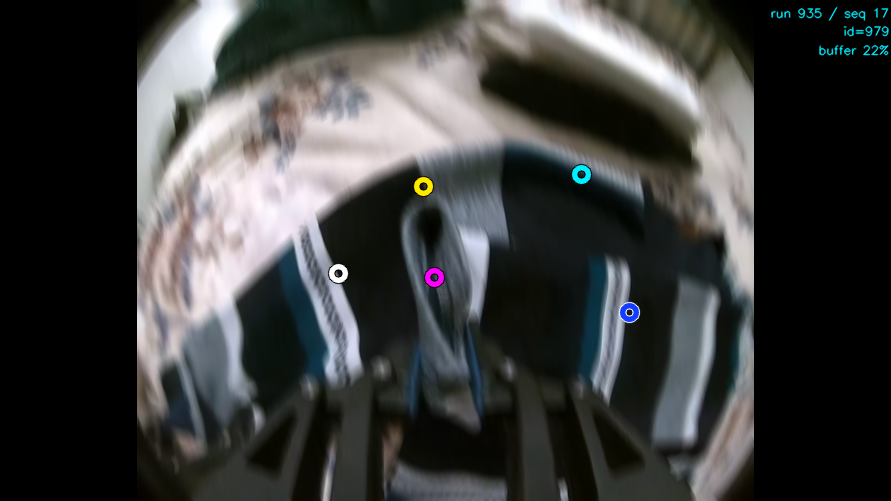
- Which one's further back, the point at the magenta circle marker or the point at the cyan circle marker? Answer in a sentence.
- Of the point at the magenta circle marker and the point at the cyan circle marker, the one farther from the camera is the point at the cyan circle marker.
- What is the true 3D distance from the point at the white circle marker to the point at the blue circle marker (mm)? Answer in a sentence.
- The point at the white circle marker and the point at the blue circle marker sit about 187 mm from each other.
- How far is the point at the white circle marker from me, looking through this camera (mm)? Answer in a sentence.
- The distance between the lens and the point at the white circle marker is 130 mm.
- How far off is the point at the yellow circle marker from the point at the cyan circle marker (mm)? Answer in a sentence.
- The distance separating the point at the cyan circle marker and the point at the yellow circle marker is roughly 110 mm.
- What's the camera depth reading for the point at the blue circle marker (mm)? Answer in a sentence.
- The point at the blue circle marker sits 118 mm from the camera.
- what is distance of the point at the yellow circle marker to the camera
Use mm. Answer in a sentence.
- Along the camera's viewing axis, the point at the yellow circle marker is 139 mm out.
